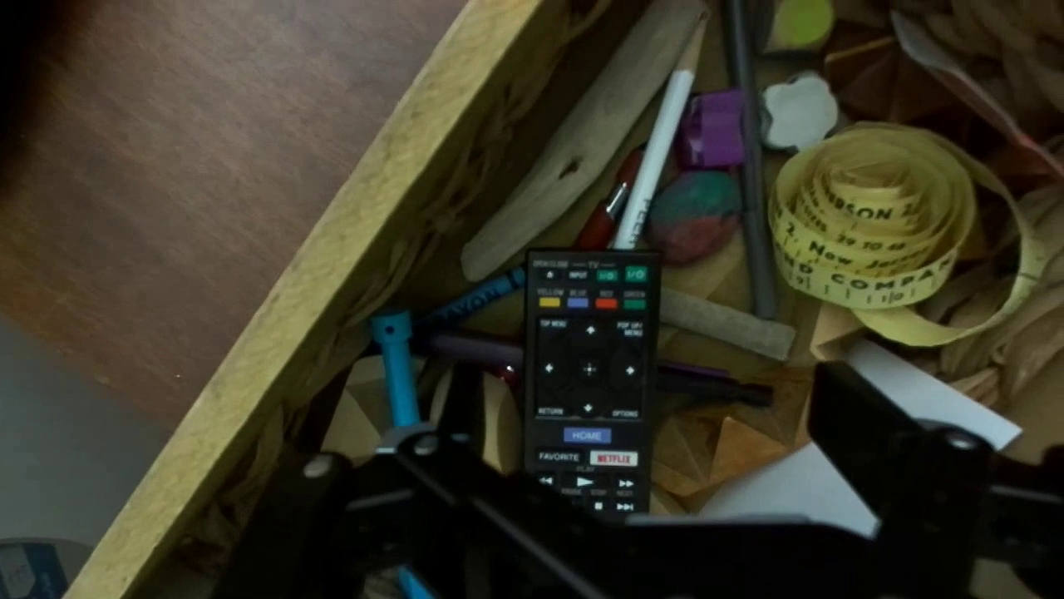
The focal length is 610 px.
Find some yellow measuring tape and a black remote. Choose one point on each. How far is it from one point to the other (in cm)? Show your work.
Yellow measuring tape: at (874, 210), depth ≈ 19.9 cm
Black remote: at (593, 292), depth ≈ 20.7 cm
Difference across the image ≈ 9.5 cm
Depth difference = 20.7 - 19.9 = 0.8 cm
Distance = √(difference across the image² + depth difference²) = √(9.5² + 0.8²) = 9.5 cm
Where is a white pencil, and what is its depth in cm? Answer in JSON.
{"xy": [682, 80], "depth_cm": 21.2}
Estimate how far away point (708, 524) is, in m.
0.097
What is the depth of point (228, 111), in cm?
23.2
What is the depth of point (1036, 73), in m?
0.196
